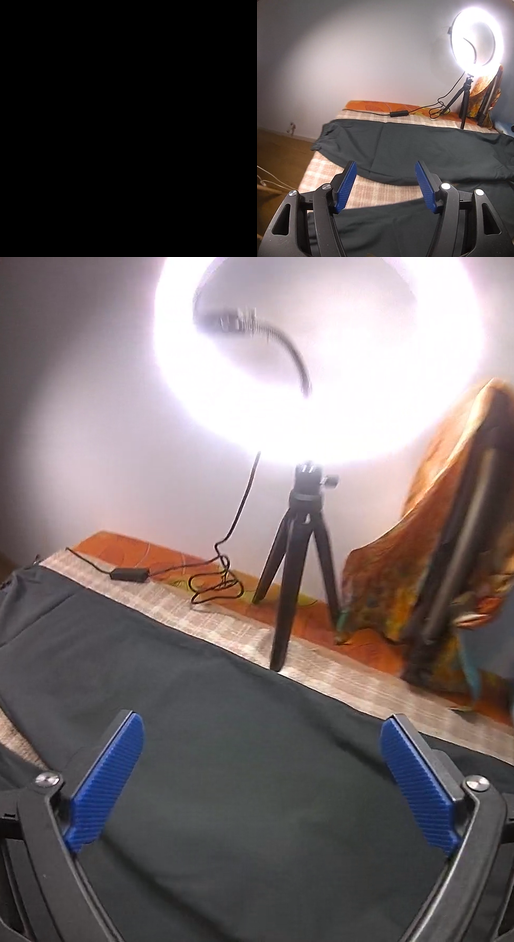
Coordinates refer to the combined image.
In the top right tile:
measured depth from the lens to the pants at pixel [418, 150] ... 32 centimeters.
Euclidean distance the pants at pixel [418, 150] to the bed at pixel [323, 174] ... 25 centimeters.
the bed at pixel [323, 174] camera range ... 25 centimeters.
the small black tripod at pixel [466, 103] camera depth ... 38 centimeters.
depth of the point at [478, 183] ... 23 centimeters.
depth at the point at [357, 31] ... 34 centimeters.
